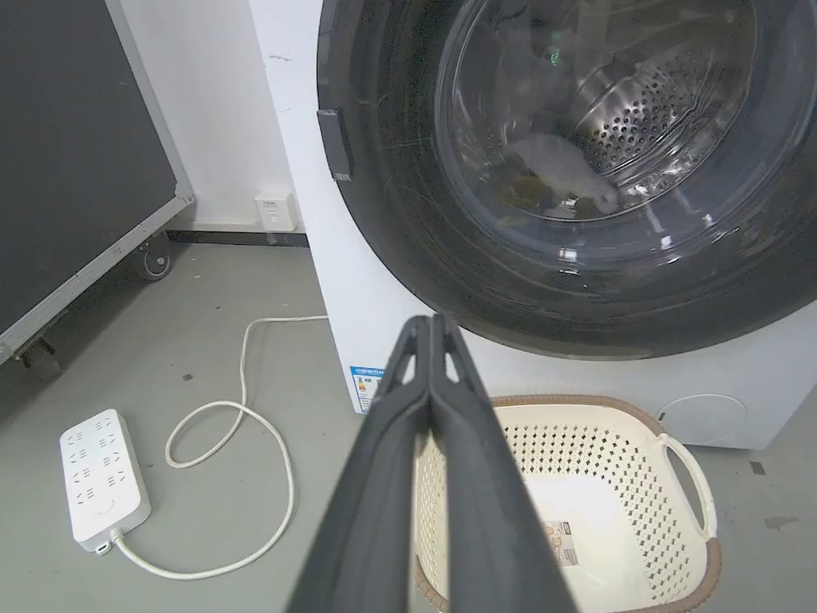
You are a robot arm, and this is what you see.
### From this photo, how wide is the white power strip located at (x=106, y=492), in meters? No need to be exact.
0.11

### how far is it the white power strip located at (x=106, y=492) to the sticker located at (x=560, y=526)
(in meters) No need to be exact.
0.65

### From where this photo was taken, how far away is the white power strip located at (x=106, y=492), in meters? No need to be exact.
0.60

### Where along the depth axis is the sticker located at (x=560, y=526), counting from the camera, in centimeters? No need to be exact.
54

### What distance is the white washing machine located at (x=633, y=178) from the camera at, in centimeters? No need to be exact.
42

